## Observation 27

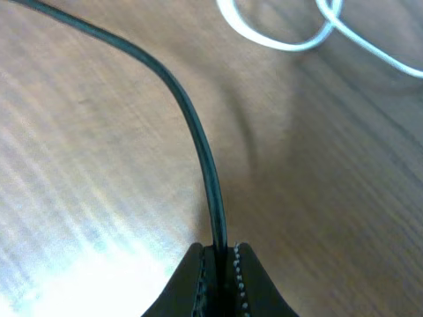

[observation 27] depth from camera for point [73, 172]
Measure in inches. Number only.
5.6

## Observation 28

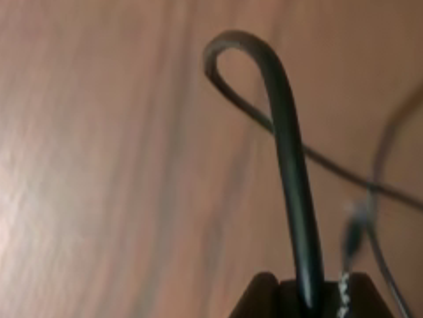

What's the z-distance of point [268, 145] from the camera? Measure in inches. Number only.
17.1

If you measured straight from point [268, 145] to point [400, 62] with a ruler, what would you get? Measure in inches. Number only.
5.3

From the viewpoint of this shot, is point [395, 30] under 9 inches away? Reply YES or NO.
NO

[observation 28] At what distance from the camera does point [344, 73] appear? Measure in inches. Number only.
17.7

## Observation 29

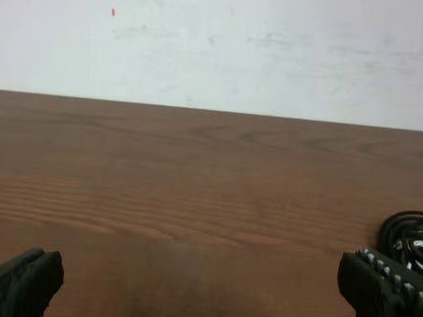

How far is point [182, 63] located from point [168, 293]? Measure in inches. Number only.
16.9

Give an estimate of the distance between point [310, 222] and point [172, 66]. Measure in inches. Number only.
15.0

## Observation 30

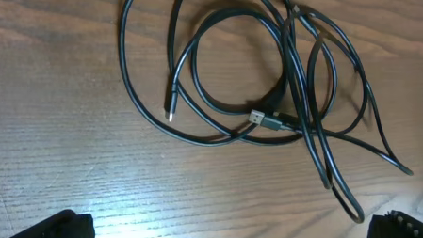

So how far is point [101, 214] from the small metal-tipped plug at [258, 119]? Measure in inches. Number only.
6.1

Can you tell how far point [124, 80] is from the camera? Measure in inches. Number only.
9.5

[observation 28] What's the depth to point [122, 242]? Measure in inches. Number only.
16.4

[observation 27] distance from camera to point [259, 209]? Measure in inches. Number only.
5.6

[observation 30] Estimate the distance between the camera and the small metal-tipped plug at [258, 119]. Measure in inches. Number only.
10.8

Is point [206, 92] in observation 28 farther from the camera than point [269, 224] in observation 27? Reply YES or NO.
YES

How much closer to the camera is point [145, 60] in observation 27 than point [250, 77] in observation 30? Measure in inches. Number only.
5.3

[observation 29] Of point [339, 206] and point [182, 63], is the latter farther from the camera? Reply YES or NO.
YES

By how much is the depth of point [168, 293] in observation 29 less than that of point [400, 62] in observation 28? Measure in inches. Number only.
7.4

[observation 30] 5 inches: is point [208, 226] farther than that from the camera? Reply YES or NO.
YES

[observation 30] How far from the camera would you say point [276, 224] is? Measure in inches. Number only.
12.7

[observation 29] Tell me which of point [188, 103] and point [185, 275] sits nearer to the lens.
point [185, 275]

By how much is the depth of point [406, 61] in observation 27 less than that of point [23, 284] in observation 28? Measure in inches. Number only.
9.9

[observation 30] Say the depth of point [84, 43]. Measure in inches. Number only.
9.1

